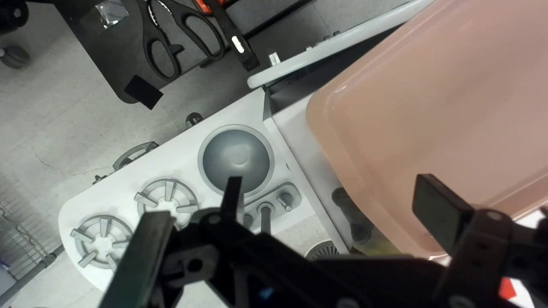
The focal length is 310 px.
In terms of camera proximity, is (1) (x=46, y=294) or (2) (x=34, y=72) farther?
(1) (x=46, y=294)

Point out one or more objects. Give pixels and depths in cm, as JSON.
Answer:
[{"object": "sink", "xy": [238, 156], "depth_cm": 68.7}]

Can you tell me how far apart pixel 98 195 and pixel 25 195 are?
733 mm

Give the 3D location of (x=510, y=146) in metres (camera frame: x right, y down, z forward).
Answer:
(0.157, -0.005, 0.207)

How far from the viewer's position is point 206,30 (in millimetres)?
366

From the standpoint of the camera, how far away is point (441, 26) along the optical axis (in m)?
0.19

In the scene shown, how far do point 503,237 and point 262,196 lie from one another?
0.58m

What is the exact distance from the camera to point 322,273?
8.1 centimetres

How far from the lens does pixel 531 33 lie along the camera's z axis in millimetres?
187

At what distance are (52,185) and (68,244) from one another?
1.918 feet

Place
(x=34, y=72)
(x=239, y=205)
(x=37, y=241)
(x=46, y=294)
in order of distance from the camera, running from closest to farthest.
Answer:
(x=239, y=205) < (x=34, y=72) < (x=37, y=241) < (x=46, y=294)

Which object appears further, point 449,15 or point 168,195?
point 168,195

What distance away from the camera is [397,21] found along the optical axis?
19.8 centimetres

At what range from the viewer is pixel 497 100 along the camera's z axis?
0.653 feet

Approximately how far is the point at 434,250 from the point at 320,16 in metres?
0.93

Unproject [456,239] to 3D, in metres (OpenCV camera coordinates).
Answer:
(0.075, 0.035, 0.130)

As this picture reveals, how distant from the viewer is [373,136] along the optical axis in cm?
20.5

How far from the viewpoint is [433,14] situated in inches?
7.18
